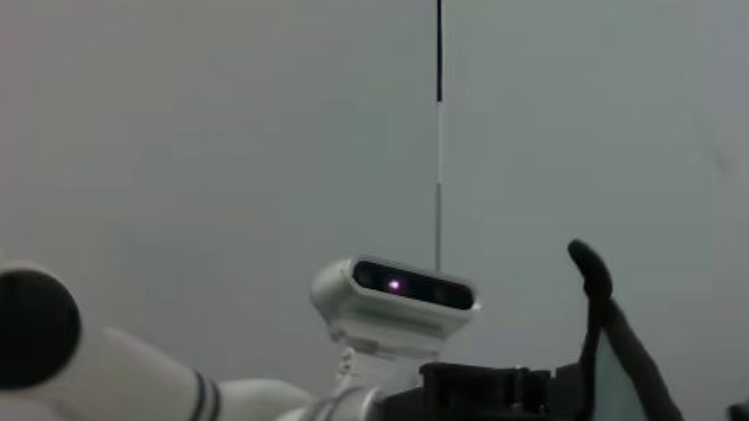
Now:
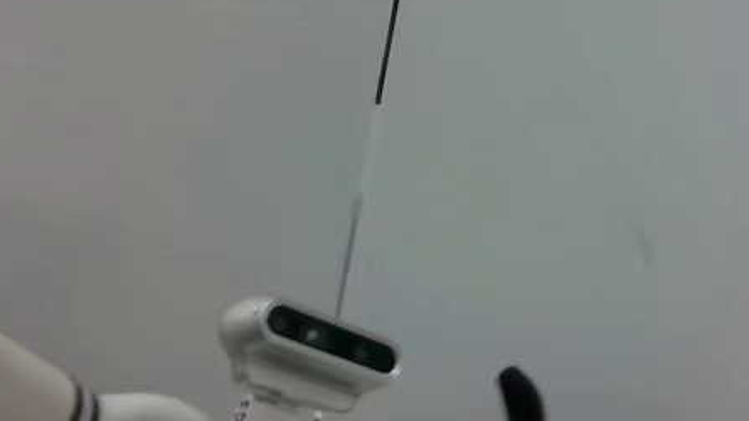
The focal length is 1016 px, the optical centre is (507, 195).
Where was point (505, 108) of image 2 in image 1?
[561, 48]
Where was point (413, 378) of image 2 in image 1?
[520, 319]
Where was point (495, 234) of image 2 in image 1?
[573, 170]
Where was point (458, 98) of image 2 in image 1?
[515, 46]
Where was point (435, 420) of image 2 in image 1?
[548, 355]
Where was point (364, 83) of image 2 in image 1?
[423, 48]
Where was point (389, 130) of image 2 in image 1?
[455, 89]
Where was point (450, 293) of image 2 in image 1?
[540, 234]
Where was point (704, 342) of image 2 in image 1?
out of view
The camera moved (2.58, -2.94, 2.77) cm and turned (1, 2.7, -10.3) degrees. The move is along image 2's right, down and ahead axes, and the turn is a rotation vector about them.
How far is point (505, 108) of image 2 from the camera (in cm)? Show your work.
Match in image 1: (561, 48)
Lens distortion: small
Without the rotation = (561, 48) rotated by (-1, -2.7, 10.3) degrees = (537, 74)
Parallax in y = 74 - 108 = -34 px
Pixels from centre = 74 - 195 = -121 px
Depth = (focal length * move down - pixels from centre * move ahead) / parallax = (1016 * (-2.94) - (-121) * 2.77) / (-34) = (-2987.04 - (-335.17)) / (-34) = -2651.87 / (-34) = 78.0 cm
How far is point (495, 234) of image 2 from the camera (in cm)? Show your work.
Match in image 1: (573, 170)
Lens distortion: small
Without the rotation = (573, 170) rotated by (-1, -2.7, 10.3) degrees = (527, 196)
Parallax in y = 196 - 234 = -38 px
Pixels from centre = 196 - 195 = 1 px
Depth = (focal length * move down - pixels from centre * move ahead) / parallax = (1016 * (-2.94) - 1 * 2.77) / (-38) = (-2987.04 - 2.77) / (-38) = -2989.81 / (-38) = 78.7 cm
